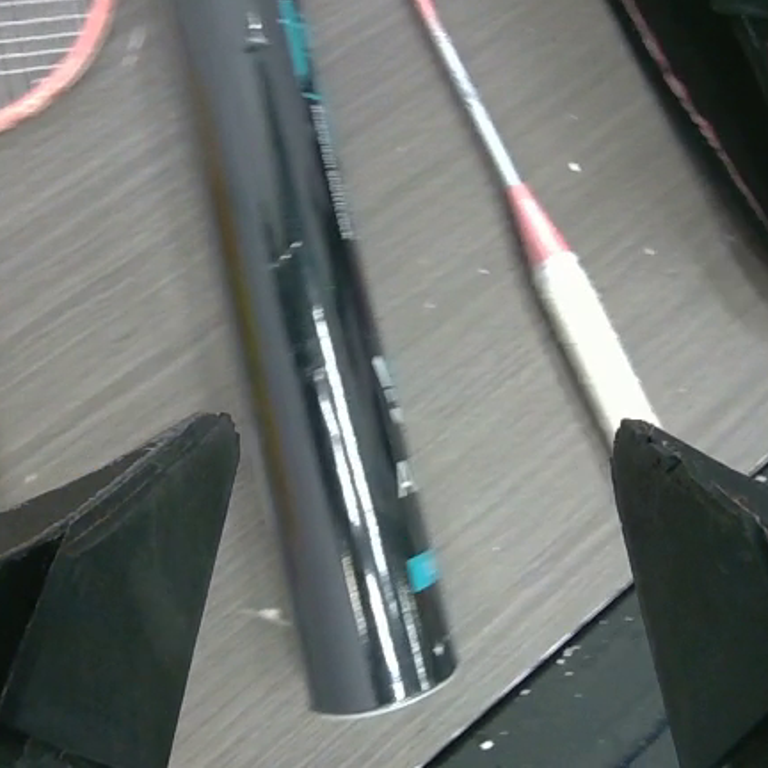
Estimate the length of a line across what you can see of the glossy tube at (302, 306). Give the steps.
True size ~ 5.5 cm
Edge pixels: (240, 319), (367, 293)
Apparent size = sqrt((367 - 240)**2 + (319 - 293)**2) = 130 px
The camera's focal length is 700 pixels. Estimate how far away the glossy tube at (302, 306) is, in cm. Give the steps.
Depth = focal length * true size / apparent size = 700 * 5.5 / 130 = 29.6 cm
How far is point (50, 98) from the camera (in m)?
0.341
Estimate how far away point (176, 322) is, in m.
0.337
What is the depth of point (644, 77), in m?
0.398
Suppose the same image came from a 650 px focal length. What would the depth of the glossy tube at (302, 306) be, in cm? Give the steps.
Depth = focal length * true size / apparent size = 650 * 5.5 / 130 = 27.5 cm
